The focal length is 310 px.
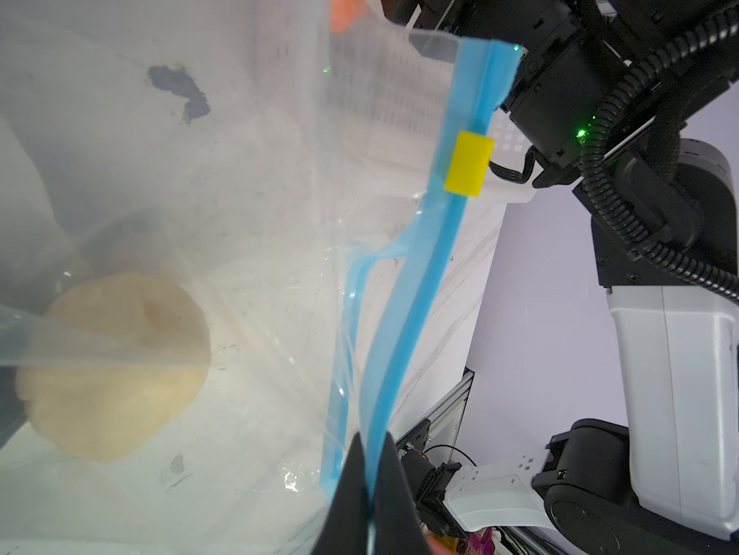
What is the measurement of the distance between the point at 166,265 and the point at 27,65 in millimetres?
100

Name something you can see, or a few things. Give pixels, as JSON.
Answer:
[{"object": "yellow slider", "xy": [468, 163]}]

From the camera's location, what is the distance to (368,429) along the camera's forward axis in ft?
0.287

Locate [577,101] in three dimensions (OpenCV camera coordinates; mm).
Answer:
(111, -88, 163)

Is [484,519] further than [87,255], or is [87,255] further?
[484,519]

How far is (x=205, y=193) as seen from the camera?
0.197 m

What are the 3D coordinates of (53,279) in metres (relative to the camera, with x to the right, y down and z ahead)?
(-0.157, 0.001, 0.157)

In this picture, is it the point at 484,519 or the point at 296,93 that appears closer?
the point at 296,93

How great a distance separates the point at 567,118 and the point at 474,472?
0.439 m

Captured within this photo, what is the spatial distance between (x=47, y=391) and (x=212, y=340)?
0.087 m

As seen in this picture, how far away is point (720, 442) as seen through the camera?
0.186 metres

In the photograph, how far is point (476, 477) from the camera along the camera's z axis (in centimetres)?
42.6

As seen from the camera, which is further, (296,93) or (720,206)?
(296,93)

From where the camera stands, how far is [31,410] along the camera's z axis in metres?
0.153

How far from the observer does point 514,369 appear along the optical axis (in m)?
0.730

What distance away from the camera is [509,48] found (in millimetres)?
69

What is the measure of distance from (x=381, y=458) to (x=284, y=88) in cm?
21.9

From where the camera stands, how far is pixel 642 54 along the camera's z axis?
0.477 ft
